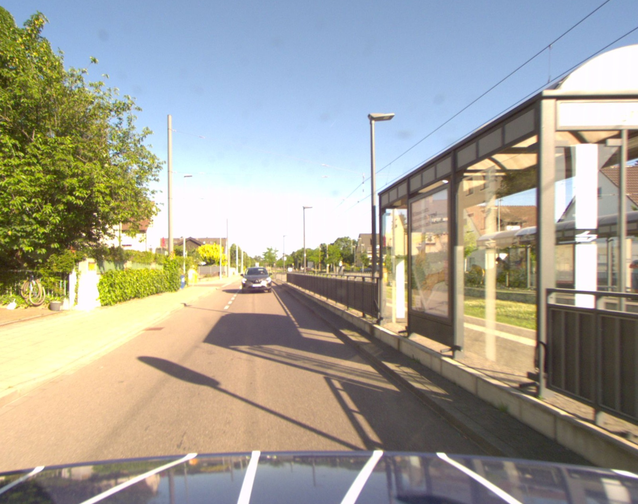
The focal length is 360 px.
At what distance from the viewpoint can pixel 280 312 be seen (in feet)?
41.9

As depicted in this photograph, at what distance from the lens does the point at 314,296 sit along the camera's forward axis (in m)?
15.6

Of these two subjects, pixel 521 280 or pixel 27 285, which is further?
pixel 521 280

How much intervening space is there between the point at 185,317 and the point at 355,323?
6.16 meters

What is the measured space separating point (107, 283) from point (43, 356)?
654 cm

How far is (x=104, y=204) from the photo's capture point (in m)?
9.70

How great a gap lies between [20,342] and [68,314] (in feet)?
13.1

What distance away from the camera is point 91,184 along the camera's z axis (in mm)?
8697

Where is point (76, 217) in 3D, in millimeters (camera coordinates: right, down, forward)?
(-7227, -1048, 9673)

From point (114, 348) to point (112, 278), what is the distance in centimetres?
603

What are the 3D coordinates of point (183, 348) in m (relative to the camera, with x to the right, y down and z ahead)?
(-2.93, 2.05, 7.24)

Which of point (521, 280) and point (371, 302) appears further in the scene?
point (521, 280)

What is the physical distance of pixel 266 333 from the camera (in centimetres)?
882

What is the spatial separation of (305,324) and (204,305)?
6980mm

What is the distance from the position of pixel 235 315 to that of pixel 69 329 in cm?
528

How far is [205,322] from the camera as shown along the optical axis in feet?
35.2

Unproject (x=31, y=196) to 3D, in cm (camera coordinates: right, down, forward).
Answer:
(-698, -136, 774)

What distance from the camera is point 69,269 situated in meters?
10.1

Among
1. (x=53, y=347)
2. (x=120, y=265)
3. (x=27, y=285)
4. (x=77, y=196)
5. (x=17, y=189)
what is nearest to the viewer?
(x=53, y=347)

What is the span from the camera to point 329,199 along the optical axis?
22.4 metres

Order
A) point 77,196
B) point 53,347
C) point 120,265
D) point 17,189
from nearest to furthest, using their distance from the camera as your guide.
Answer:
1. point 53,347
2. point 17,189
3. point 77,196
4. point 120,265

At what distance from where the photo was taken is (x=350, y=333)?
27.9 feet

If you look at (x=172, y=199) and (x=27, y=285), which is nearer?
(x=27, y=285)
